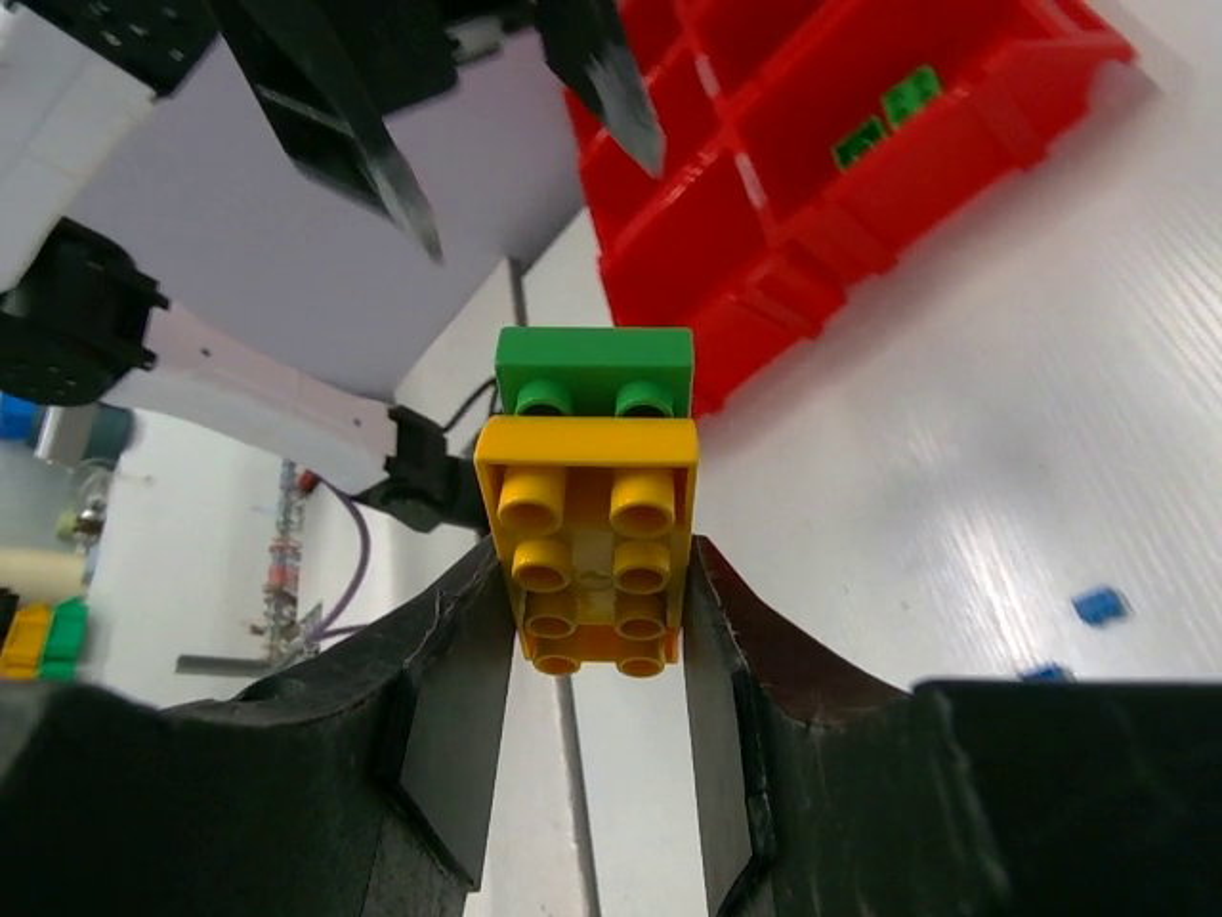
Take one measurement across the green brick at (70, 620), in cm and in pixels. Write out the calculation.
Real span ≈ 17.4 cm
Endpoints: (60, 661), (76, 598)
Span in pixels = √((76 − 60)² + (661 − 598)²) = 65 px
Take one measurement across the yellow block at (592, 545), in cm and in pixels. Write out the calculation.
Real span ≈ 3.0 cm
Endpoints: (497, 544), (690, 547)
Span in pixels = √((690 − 497)² + (547 − 544)²) = 193 px
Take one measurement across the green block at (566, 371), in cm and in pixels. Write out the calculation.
Real span ≈ 3.0 cm
Endpoints: (497, 370), (691, 373)
Span in pixels = √((691 − 497)² + (373 − 370)²) = 194 px
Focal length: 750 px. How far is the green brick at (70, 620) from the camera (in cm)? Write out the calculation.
Depth = focal length × real span ÷ span in pixels = 750 × 17.4 ÷ 65 = 200.8 cm
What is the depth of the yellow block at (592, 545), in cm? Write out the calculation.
Depth = focal length × real span ÷ span in pixels = 750 × 3.0 ÷ 193 = 11.7 cm
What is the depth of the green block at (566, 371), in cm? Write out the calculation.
Depth = focal length × real span ÷ span in pixels = 750 × 3.0 ÷ 194 = 11.6 cm
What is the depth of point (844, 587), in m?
0.418
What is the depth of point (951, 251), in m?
0.419
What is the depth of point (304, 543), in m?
1.162
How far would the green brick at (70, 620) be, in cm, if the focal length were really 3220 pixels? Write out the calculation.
Depth = focal length × real span ÷ span in pixels = 3220 × 17.4 ÷ 65 = 862.0 cm
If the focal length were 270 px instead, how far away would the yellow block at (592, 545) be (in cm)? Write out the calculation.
Depth = focal length × real span ÷ span in pixels = 270 × 3.0 ÷ 193 = 4.2 cm
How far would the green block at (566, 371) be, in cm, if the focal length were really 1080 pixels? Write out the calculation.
Depth = focal length × real span ÷ span in pixels = 1080 × 3.0 ÷ 194 = 16.7 cm
